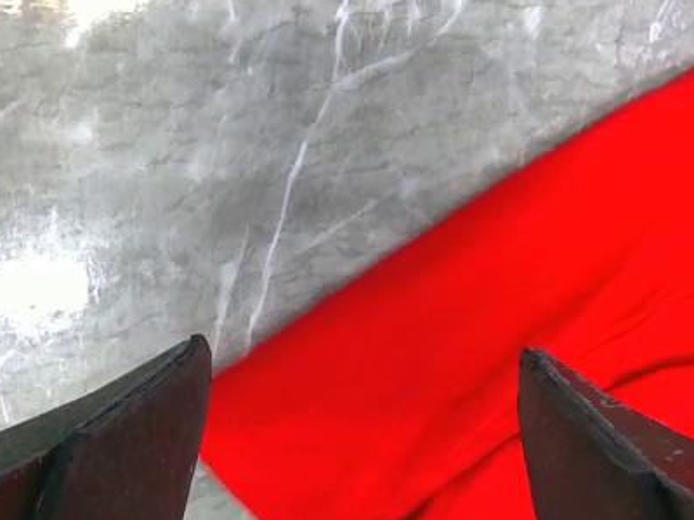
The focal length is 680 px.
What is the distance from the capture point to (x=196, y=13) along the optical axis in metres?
0.217

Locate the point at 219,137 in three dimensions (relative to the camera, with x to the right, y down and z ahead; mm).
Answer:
(-42, -40, 230)

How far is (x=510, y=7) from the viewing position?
0.241 m

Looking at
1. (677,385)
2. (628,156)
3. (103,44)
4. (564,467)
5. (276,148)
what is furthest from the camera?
(677,385)

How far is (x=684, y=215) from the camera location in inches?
10.92

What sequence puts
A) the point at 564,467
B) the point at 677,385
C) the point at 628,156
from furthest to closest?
the point at 677,385 > the point at 628,156 > the point at 564,467

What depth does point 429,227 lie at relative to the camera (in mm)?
258

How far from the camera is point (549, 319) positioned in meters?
0.278

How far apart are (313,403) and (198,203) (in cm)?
8.8

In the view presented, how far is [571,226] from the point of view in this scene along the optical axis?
267 millimetres

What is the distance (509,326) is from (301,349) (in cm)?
8.6

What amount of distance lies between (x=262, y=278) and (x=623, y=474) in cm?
18.0

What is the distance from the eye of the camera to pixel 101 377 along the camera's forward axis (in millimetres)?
244

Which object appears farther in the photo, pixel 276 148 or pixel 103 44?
pixel 276 148

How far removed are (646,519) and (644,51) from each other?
0.232 m

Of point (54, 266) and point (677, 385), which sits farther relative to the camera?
point (677, 385)

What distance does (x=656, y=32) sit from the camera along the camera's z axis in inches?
10.15

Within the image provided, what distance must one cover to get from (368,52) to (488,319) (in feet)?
0.372

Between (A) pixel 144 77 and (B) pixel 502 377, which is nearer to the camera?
(A) pixel 144 77

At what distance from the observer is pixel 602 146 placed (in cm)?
25.9

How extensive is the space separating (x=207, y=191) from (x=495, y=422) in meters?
0.153

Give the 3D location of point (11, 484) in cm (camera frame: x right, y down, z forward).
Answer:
(-3.7, 2.5, 7.6)

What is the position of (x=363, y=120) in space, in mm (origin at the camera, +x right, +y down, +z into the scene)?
(6, -49, 240)
